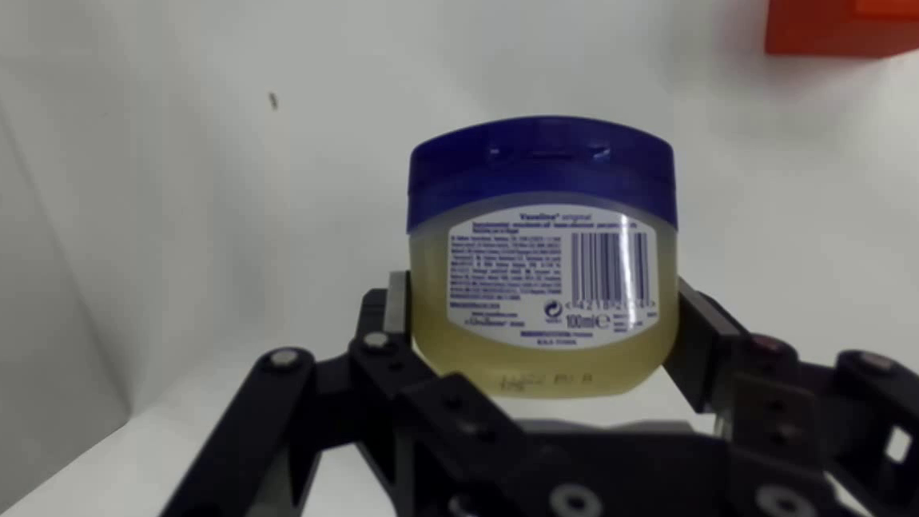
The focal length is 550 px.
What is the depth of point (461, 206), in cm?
13.6
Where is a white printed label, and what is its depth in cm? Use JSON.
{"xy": [507, 274], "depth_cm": 13.1}
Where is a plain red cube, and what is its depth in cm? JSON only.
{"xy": [862, 2], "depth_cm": 16.8}
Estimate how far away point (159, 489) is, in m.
0.26
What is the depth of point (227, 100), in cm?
23.5
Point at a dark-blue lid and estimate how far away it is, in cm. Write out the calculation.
Location: (543, 166)
Edge pixels: (408, 176), (673, 170)
Apparent size = √((673 − 408)² + (176 − 170)²) = 265 px
Physical size ≈ 6.9 cm
Distance from the camera = focal length × physical size ÷ apparent size = 550 × 6.9 ÷ 265 = 14.3 cm
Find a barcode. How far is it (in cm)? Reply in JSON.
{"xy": [610, 266], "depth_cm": 13.0}
